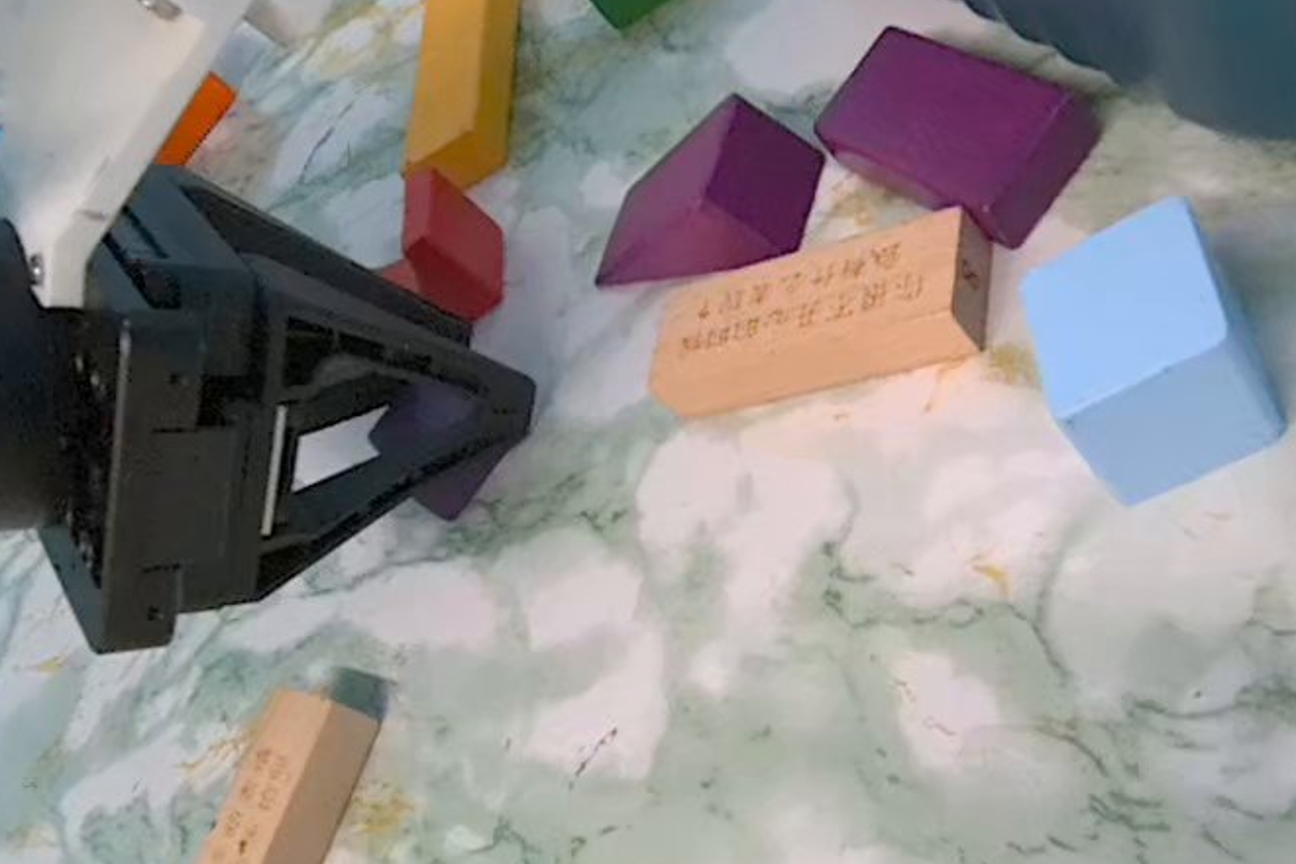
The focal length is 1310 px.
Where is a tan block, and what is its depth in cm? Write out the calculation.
Location: (866, 309)
Edge pixels: (657, 352), (986, 278)
Apparent size = sqrt((986 - 657)^2 + (352 - 278)^2) = 337 px
Physical size ≈ 7.2 cm
Distance from the camera = focal length * physical size / apparent size = 1310 * 7.2 / 337 = 28.0 cm
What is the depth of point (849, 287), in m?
0.261
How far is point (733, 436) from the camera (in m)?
0.280
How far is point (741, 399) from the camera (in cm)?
27.9
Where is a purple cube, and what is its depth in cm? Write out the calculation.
Location: (957, 128)
Edge pixels: (921, 202), (990, 61)
Apparent size = sqrt((990 - 921)^2 + (202 - 61)^2) = 157 px
Physical size ≈ 3.1 cm
Distance from the camera = focal length * physical size / apparent size = 1310 * 3.1 / 157 = 25.9 cm
